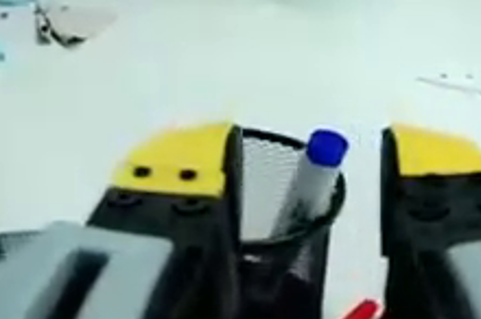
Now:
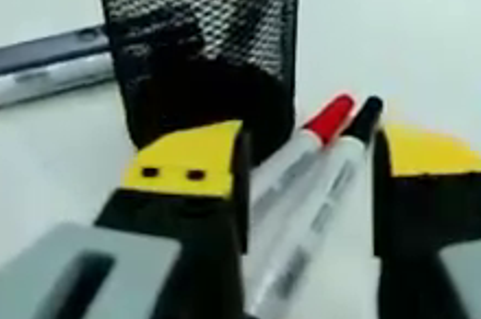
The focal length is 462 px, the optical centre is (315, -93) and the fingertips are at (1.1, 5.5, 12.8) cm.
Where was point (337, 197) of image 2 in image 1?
out of view
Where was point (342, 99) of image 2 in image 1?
[366, 304]
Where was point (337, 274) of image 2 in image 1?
out of view
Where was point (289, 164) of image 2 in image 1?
out of view
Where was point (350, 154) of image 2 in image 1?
out of view
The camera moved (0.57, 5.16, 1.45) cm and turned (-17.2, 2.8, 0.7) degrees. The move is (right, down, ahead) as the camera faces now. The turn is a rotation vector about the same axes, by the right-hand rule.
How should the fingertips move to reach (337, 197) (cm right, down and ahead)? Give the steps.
Same point in image 1: out of view, so can't triangulate
Estimated depth ≈ 15.1 cm
Right of the camera ≈ 0.8 cm
Down from the camera ≈ 11.1 cm
From the fingertips = (right, down, depth) - fingertips = (0.8, 11.1, 15.1) - (1.1, 5.5, 12.8) = (-0.3, 5.6, 2.3) cm
Between the fingers? no
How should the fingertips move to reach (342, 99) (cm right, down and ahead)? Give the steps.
Same point in image 1: (366, 304)
Lens distortion: too large to triangulate
Estimated depth ≈ 20.2 cm
Right of the camera ≈ 1.2 cm
Down from the camera ≈ 9.0 cm
From the fingertips = (right, down, depth) - fingertips = (1.2, 9.0, 20.2) - (1.1, 5.5, 12.8) = (0.1, 3.5, 7.4) cm
Between the fingers? no
